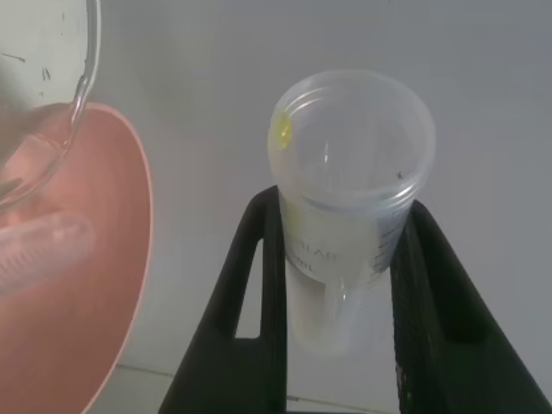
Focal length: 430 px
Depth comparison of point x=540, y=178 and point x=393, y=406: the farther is point x=393, y=406.
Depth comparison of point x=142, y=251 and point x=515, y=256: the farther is point x=515, y=256.
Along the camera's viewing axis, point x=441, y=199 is thirty centimetres out.
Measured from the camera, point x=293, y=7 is twenty-six centimetres away.
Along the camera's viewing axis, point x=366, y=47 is twenty-seven centimetres out.
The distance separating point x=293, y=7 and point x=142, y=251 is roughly seventeen centimetres.
